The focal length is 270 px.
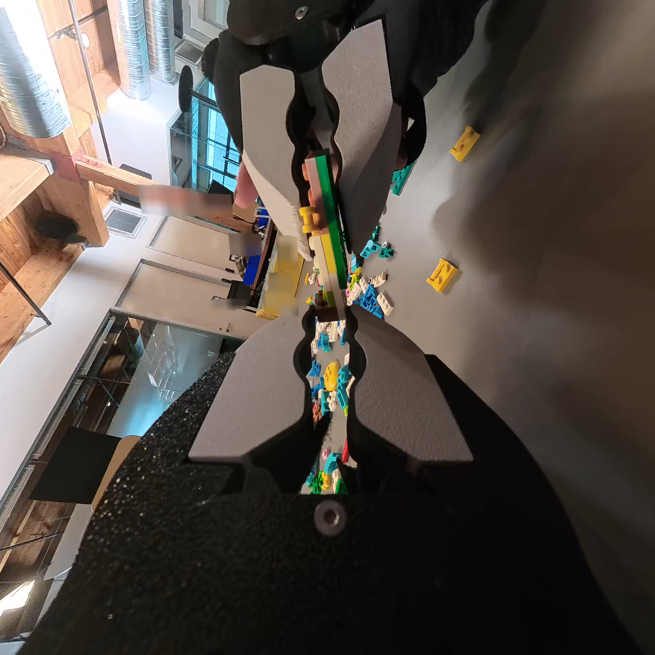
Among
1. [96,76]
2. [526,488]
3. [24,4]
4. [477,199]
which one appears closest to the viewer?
[526,488]

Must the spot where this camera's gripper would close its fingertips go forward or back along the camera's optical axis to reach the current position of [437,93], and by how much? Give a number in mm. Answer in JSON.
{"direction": "forward", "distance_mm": 84}

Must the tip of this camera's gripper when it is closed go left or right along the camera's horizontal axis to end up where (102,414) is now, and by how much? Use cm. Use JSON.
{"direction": "left", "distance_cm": 266.6}

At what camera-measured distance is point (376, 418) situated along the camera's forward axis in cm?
7.2

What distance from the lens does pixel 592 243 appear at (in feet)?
0.314

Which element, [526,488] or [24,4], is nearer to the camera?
[526,488]

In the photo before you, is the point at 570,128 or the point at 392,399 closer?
the point at 392,399

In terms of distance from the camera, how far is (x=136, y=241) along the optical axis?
4.351 m

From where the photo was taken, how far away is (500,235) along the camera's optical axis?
0.435 feet

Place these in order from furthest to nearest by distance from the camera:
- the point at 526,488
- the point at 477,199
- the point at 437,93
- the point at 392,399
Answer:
the point at 437,93, the point at 477,199, the point at 392,399, the point at 526,488

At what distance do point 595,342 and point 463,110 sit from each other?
0.183 metres

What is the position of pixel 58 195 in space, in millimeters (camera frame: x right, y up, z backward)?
(-3304, 1622, -3371)

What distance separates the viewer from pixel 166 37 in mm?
4047

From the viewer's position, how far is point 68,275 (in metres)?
3.720

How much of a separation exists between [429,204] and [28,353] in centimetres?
460.6

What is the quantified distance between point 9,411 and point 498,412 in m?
4.453

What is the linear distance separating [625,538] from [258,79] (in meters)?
0.204

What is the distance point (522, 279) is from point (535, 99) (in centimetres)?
9.3

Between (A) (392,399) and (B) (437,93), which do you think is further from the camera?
(B) (437,93)

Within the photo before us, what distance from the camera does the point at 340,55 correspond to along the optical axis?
0.113 m

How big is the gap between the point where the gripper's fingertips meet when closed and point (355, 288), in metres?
0.136

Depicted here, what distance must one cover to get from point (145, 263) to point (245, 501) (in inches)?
204.76

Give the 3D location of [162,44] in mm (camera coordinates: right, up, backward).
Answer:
(-2449, 4210, -4088)

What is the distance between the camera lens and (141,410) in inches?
133.81

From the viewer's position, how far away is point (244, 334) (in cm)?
437.2

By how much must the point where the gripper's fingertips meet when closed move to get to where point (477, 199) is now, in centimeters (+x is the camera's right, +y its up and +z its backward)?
(8.4, 6.2, -1.0)

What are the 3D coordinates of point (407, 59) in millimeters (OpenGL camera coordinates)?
(31, 102, -104)
